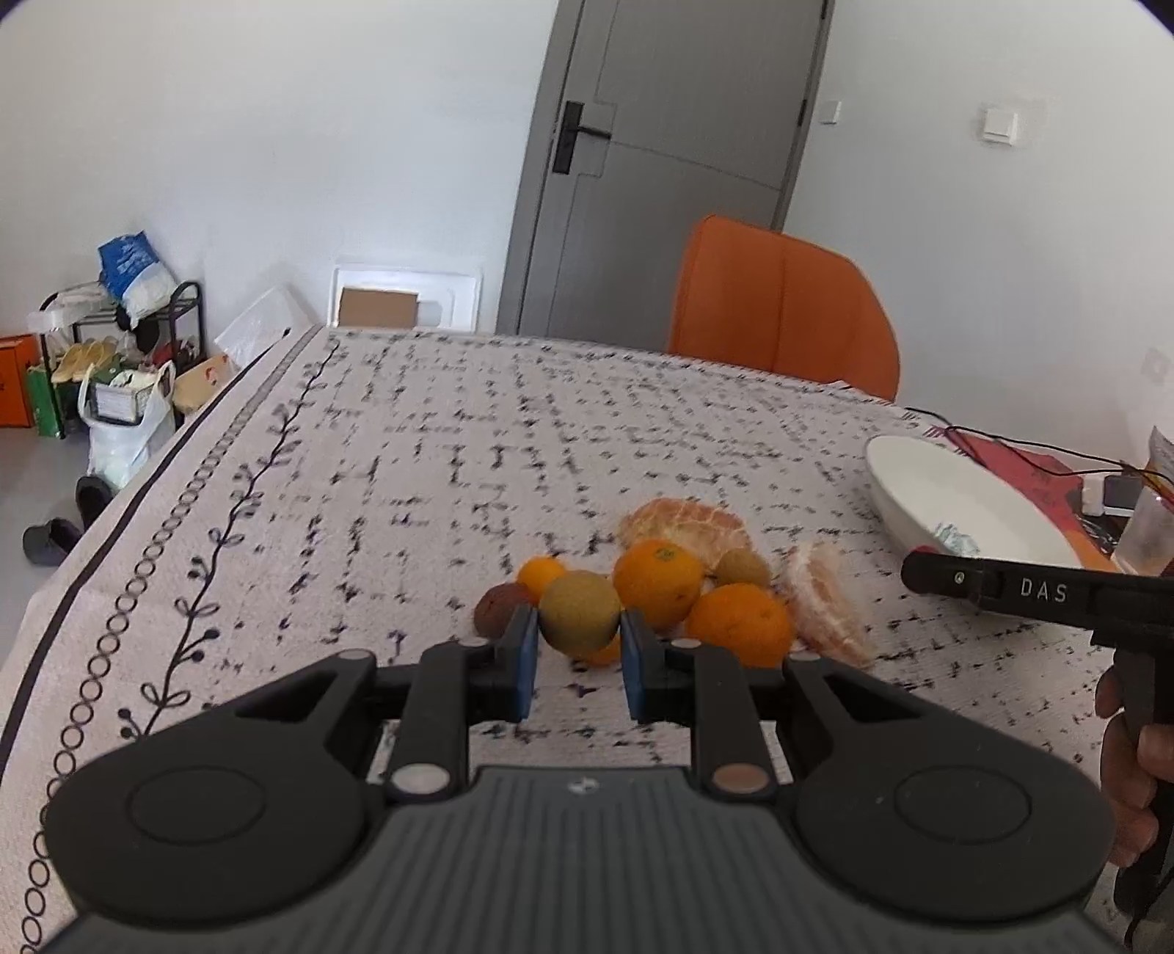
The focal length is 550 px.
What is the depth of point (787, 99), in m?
1.353
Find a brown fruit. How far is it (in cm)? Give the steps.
Pixel: (579, 613)
Opposite edges: (560, 575), (600, 649)
Apparent size = sqrt((600 - 560)**2 + (649 - 575)**2) = 84 px
Physical size ~ 2.2 cm
Distance = focal length * physical size / apparent size = 550 * 2.2 / 84 = 14.4 cm
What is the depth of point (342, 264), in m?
1.432
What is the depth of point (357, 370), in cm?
37.2
